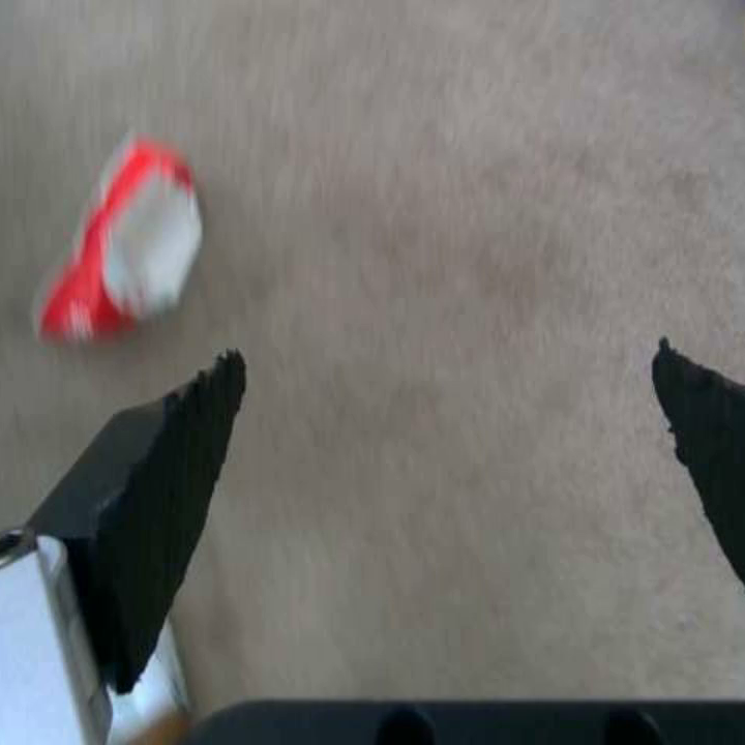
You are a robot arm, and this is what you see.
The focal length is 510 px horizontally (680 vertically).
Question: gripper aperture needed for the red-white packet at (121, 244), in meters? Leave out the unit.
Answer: 0.104

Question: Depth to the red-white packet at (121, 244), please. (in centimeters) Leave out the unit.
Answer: 42.0

